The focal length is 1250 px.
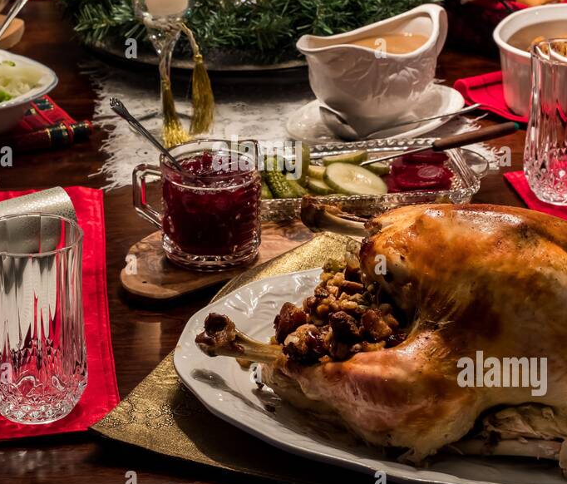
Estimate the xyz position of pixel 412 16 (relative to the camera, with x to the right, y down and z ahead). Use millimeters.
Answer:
(164, -286, 1577)

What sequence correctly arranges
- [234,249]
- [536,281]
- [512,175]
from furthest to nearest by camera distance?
[512,175] > [234,249] > [536,281]

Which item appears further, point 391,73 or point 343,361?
point 391,73

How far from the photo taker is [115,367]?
107cm

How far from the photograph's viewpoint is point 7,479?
36.4 inches

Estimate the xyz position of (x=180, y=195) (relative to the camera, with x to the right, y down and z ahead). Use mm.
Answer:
(-98, -45, 1195)

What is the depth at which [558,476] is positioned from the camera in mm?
868

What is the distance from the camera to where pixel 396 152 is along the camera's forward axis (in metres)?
1.41

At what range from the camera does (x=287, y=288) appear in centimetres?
108

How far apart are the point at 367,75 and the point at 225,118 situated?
222 mm

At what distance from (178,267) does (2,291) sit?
0.28 metres

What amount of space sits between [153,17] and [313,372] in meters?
0.77

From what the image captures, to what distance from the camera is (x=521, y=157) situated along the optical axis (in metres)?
1.53

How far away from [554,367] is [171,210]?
481 millimetres

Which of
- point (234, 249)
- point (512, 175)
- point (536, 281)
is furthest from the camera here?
point (512, 175)

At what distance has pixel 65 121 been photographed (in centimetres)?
156

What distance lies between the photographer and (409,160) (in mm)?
1360

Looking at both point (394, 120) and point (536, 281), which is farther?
point (394, 120)

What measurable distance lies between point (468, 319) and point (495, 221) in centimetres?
7

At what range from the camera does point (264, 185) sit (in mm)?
1362

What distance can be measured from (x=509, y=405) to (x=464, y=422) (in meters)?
0.03

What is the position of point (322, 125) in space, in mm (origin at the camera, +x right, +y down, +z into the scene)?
(48, -147, 1564)

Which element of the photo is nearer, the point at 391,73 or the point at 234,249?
the point at 234,249
